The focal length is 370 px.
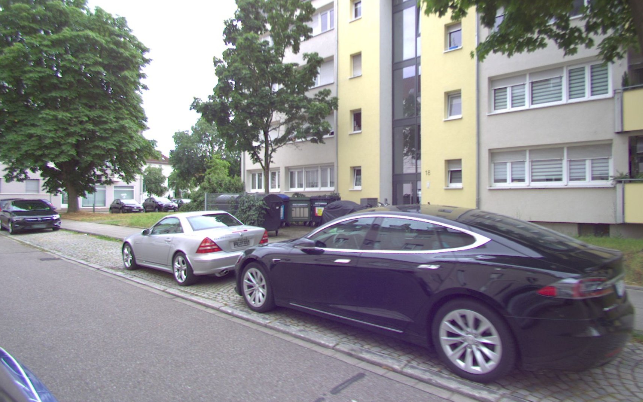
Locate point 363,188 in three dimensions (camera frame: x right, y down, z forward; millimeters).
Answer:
(2058, -599, 18021)

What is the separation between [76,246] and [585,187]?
16.8 m

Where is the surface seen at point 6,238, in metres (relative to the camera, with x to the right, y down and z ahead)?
(-13.20, 1.51, 15.72)

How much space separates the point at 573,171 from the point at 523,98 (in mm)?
3143

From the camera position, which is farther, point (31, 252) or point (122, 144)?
point (122, 144)

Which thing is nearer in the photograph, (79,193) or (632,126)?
(632,126)

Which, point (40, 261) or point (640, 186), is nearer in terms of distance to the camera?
point (40, 261)

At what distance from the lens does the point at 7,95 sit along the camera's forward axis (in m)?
28.2

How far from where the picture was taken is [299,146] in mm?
20860

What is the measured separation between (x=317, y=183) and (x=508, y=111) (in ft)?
33.2

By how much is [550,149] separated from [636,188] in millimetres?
2830

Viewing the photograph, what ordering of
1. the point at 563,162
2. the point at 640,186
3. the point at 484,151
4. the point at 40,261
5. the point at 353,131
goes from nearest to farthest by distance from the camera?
the point at 40,261
the point at 640,186
the point at 563,162
the point at 484,151
the point at 353,131

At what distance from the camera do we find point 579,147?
493 inches

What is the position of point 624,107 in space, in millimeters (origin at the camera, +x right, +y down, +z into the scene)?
(9032, -2720, 11085)

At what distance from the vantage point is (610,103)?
11722mm

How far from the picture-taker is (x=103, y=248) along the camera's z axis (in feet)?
38.6

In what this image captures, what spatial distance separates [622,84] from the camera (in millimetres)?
11581

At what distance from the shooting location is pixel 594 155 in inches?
483

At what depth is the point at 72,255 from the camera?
35.7ft

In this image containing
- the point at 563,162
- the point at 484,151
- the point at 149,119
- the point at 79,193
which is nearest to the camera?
the point at 563,162

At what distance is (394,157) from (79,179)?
23.6 metres

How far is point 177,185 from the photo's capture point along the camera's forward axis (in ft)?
213

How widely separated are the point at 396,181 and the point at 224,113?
854 cm
